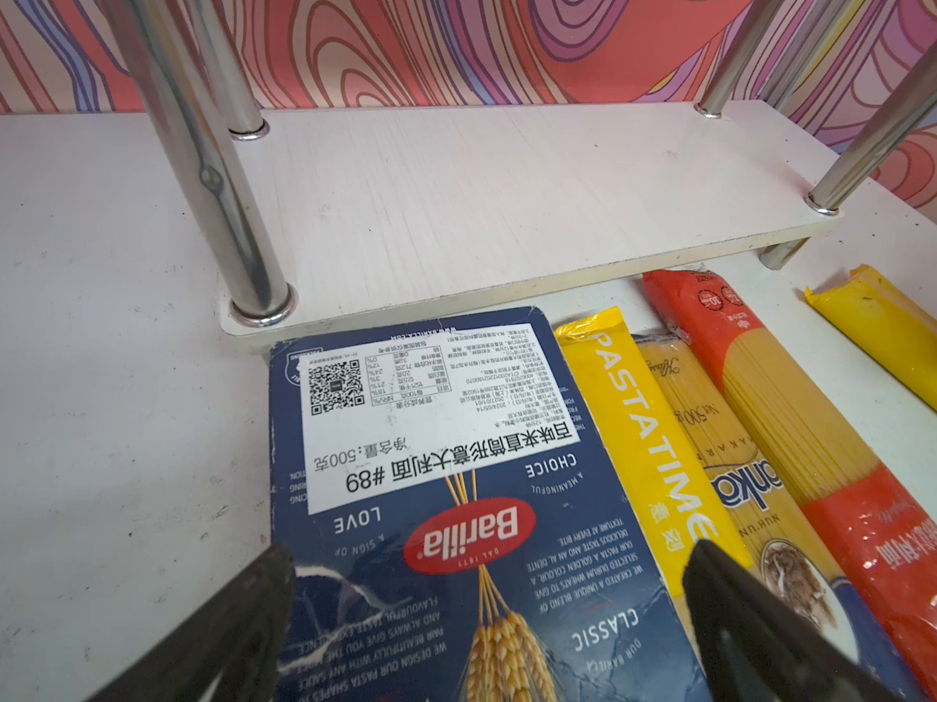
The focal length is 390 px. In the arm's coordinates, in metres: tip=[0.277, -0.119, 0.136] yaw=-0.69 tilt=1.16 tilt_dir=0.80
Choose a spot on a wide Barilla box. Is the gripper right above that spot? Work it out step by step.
Wide Barilla box: at (455, 522)
Spot straight below the gripper: (459, 603)
Offset right in the image: about -0.003 m
Offset up in the image: about 0.024 m
Image right, in the arm's axes = (cos(yaw), sin(yaw)) = (cos(-0.69), sin(-0.69)) = (0.771, -0.637)
Image up, in the arm's axes = (-sin(yaw), cos(yaw)) = (0.637, 0.771)
Move = offset right * image right + offset up * image up = -0.003 * (0.771, -0.637) + 0.024 * (0.637, 0.771) = (0.013, 0.020) m
New position = tip + move = (0.277, -0.119) + (0.013, 0.020) = (0.290, -0.099) m
Length of the move = sqrt(0.013^2 + 0.020^2) = 0.024 m
Lined up (within 0.02 m)? 0.024 >= 0.02, so no
